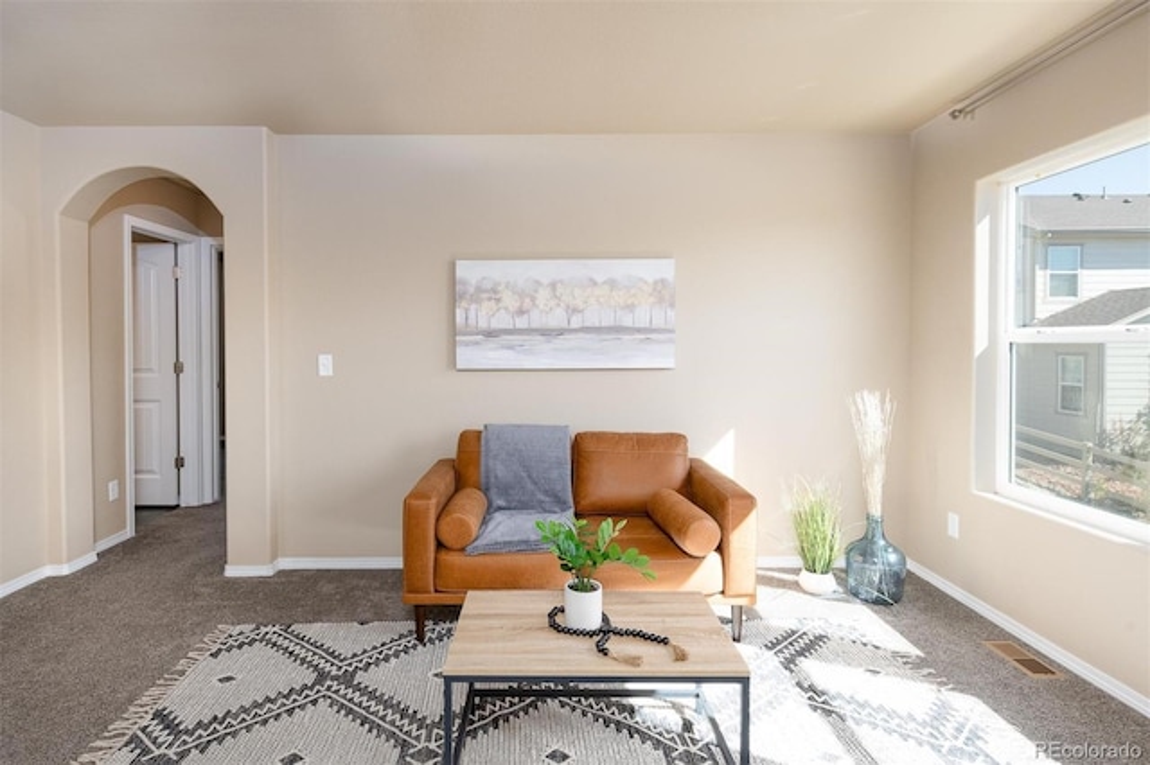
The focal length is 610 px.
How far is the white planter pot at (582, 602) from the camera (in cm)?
194.2
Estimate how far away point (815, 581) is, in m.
3.197
